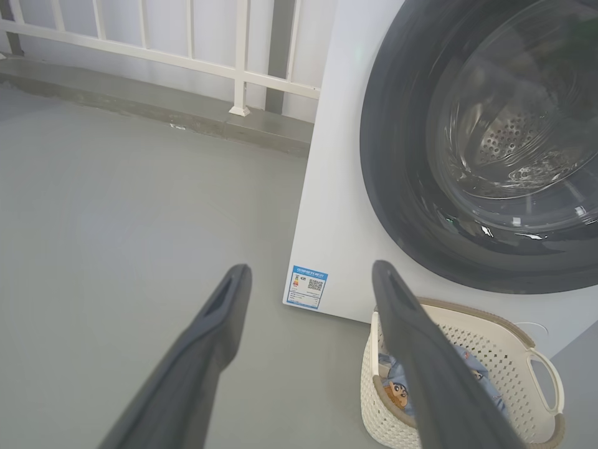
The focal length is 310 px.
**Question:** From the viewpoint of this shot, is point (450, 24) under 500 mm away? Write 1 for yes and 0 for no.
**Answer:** 1

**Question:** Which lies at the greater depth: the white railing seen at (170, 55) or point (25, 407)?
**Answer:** white railing seen at (170, 55)

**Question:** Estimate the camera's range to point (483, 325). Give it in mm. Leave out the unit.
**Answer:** 540

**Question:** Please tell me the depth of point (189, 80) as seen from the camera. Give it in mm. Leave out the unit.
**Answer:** 1277

